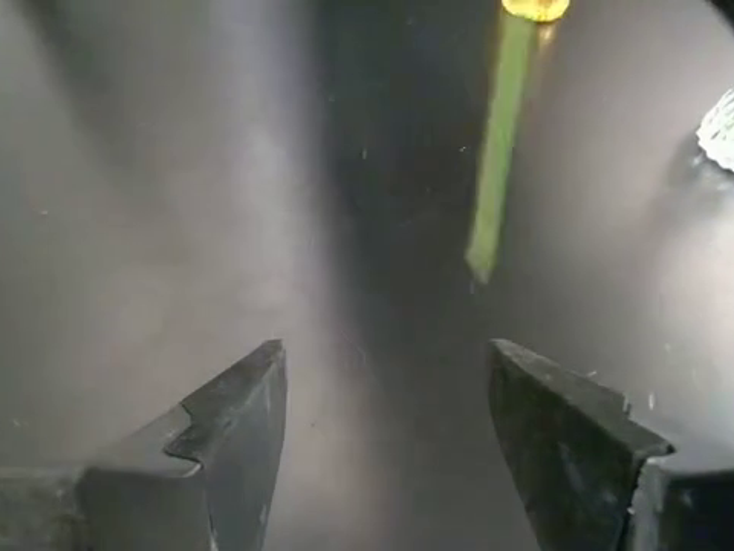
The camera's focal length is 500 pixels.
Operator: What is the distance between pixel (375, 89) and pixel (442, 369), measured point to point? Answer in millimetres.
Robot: 243 mm
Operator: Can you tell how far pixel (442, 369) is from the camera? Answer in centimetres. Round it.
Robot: 29 cm
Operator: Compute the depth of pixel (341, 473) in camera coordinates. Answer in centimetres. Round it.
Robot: 26 cm
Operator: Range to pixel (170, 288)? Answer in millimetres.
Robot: 308 mm
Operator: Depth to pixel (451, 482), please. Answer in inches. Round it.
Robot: 10 in
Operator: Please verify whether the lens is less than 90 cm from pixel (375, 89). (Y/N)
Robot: Y
